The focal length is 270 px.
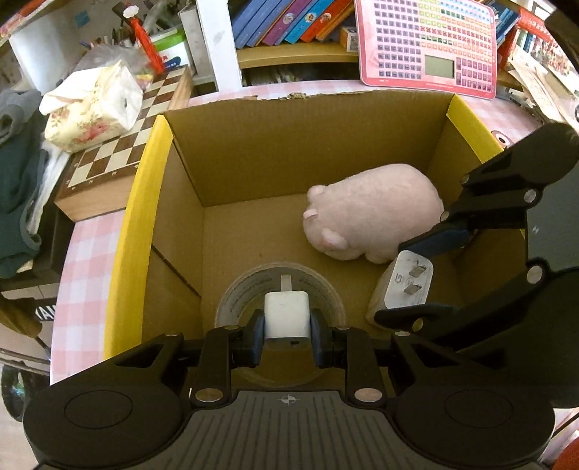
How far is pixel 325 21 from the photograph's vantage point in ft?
1.221

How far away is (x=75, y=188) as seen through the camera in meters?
0.239

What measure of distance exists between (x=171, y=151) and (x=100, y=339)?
18.3 cm

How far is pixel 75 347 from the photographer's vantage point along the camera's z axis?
19.2 centimetres

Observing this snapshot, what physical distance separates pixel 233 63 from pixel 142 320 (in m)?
0.402

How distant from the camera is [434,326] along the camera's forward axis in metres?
0.101

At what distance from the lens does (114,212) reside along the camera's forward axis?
10.83 inches

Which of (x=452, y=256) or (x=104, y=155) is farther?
(x=104, y=155)

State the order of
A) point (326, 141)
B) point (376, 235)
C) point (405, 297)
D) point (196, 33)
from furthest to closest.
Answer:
point (196, 33), point (326, 141), point (376, 235), point (405, 297)

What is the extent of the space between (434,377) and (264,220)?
0.210 metres

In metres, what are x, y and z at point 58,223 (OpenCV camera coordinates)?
(-0.292, -0.020, 0.254)

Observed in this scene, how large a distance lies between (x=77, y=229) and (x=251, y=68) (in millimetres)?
397

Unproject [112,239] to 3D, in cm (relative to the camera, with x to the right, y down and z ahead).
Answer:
(-19.5, 0.2, 25.6)

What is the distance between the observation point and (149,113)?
0.976 ft

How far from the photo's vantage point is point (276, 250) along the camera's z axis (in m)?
0.236

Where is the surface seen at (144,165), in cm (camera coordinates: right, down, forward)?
(-8.4, -4.1, 14.0)

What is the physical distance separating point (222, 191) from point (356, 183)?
126 millimetres

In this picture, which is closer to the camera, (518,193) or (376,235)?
(518,193)

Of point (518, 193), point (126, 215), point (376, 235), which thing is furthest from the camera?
point (376, 235)

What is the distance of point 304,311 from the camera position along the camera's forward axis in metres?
0.138

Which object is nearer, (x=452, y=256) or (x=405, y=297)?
(x=405, y=297)

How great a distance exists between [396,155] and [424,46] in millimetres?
313

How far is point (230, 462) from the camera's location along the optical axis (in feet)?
0.122
